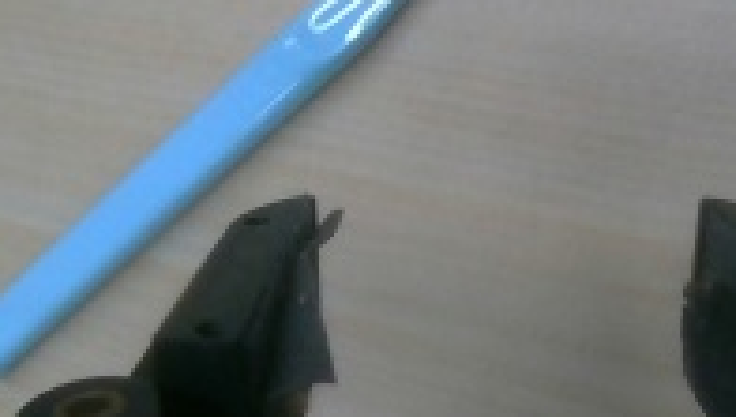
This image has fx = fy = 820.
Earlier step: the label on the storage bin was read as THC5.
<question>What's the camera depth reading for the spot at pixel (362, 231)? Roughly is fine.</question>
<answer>0.16 m.</answer>
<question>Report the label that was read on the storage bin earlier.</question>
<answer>THC5</answer>
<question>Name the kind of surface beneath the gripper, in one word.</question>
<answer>Tabletop</answer>
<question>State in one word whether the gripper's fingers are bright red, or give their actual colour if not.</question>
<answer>Black</answer>
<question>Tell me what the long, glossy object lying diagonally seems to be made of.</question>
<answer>Shiny plastic, it seems</answer>
